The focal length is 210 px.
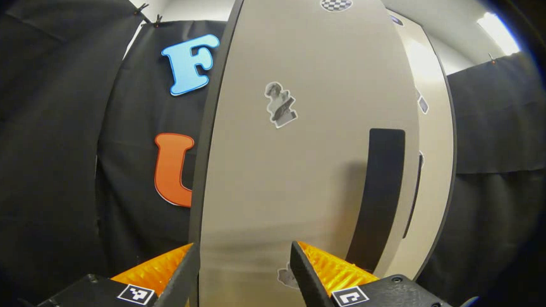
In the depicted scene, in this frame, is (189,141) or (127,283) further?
(189,141)

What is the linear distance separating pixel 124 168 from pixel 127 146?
0.314 ft

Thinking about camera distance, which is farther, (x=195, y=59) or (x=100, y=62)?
(x=195, y=59)

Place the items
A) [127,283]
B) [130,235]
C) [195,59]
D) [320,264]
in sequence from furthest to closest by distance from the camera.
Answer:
[195,59] > [130,235] > [320,264] > [127,283]

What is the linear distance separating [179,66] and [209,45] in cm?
18.3

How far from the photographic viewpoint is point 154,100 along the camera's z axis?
0.672m

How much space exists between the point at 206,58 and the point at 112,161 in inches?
24.31

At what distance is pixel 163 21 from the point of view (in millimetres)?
735

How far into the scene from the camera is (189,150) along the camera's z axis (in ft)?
2.273

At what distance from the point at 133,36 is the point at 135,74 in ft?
0.768

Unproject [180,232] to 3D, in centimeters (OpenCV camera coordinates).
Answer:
(-34.0, 33.5, 64.5)

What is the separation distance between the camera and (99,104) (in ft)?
1.721

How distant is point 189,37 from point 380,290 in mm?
1074

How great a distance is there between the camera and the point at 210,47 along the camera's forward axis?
0.766 m

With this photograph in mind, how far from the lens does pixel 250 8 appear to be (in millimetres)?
293

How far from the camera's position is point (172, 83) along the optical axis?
706 mm

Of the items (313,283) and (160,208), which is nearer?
(313,283)

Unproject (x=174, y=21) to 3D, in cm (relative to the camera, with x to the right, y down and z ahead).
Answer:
(-47.9, -77.7, 73.3)

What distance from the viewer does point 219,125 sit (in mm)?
274

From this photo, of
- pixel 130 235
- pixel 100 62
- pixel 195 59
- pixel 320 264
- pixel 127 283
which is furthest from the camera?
pixel 195 59

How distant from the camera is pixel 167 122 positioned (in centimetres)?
68.3

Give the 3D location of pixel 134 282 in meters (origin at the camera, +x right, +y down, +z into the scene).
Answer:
(-0.071, 0.079, 0.067)

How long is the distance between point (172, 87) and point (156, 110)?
13.0 centimetres
